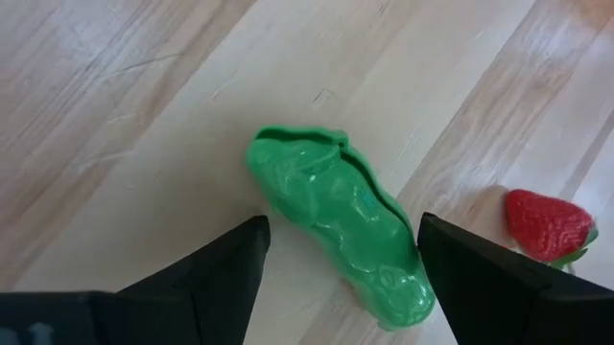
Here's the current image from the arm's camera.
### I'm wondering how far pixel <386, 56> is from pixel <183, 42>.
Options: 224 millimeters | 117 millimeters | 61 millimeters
61 millimeters

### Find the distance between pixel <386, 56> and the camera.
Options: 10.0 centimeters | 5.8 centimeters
10.0 centimeters

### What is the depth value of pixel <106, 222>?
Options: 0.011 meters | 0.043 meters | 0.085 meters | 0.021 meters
0.085 meters

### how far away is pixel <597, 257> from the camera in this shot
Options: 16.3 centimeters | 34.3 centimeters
16.3 centimeters

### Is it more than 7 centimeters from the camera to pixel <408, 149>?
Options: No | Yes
Yes

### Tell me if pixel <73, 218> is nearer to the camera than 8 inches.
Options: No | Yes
Yes

